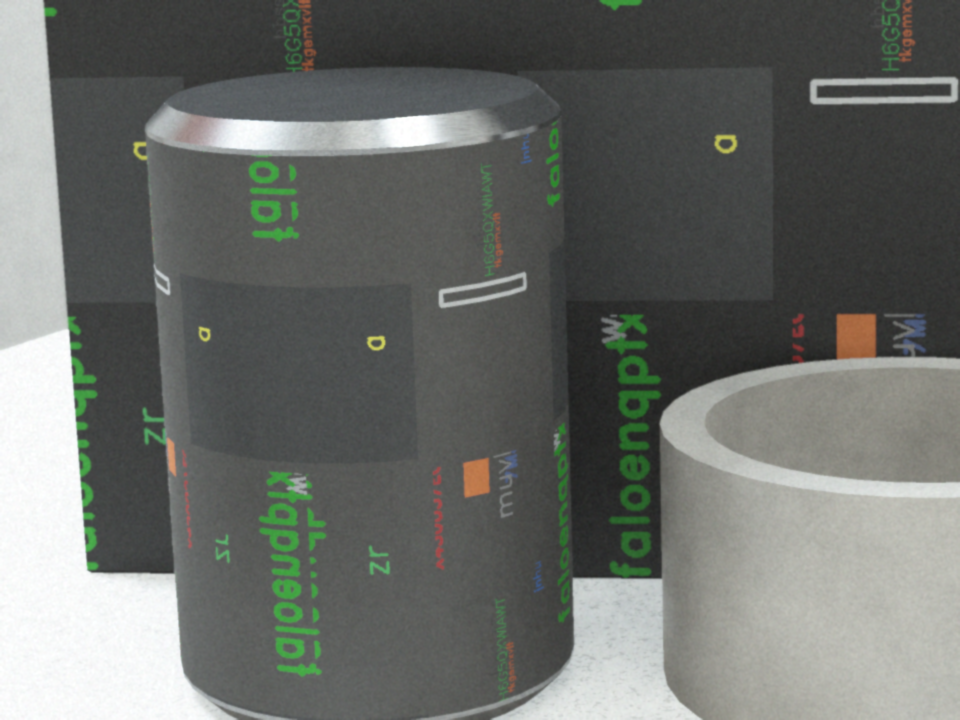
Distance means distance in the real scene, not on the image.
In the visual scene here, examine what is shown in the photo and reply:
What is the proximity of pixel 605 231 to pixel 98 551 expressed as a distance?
12.9 cm

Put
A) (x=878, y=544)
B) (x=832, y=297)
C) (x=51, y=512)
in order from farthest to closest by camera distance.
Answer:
(x=51, y=512)
(x=832, y=297)
(x=878, y=544)

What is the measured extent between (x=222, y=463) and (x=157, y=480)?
95mm

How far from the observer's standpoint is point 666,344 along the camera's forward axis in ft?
1.64

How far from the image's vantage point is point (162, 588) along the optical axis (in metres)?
0.52

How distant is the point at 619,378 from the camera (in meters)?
0.50

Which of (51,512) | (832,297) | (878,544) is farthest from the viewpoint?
(51,512)

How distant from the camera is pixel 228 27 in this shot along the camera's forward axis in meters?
0.49

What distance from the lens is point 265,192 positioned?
41.0cm

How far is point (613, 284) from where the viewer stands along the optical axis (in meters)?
0.50

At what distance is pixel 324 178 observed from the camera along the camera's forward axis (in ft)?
1.34

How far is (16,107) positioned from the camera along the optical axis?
2.84 m

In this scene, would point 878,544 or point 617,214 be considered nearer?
point 878,544

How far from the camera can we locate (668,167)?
490 mm

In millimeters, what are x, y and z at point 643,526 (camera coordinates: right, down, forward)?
(34, 34, 510)

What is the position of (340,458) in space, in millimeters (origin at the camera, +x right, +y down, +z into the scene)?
(-24, 17, 419)

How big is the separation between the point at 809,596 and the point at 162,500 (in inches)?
6.38

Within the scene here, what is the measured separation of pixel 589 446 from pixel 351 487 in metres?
0.10

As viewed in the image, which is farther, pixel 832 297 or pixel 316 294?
pixel 832 297

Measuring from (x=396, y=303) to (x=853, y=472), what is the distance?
0.12m

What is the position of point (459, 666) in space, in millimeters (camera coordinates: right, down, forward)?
(-4, 54, 432)
